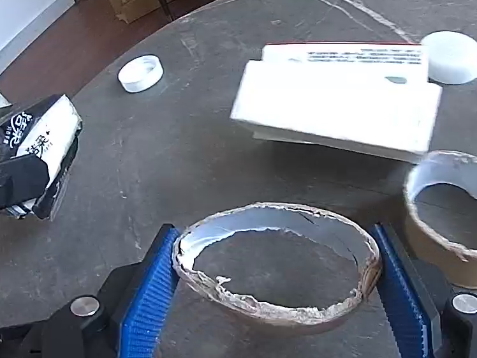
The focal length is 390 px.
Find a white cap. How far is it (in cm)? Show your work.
Location: (140, 73)
Edges: (120, 84), (161, 63)
Span in the image = √((161 - 120)² + (84 - 63)²) = 46 px
Physical span ≈ 3.2 cm
Depth = focal length · physical span / span in the image = 390 · 3.2 / 46 = 27.1 cm
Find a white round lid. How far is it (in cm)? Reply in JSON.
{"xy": [451, 57], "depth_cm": 20.2}
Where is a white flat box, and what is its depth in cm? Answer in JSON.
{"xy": [340, 104], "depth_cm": 13.6}
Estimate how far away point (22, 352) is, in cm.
6.0
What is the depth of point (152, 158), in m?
0.21
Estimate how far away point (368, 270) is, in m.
0.10
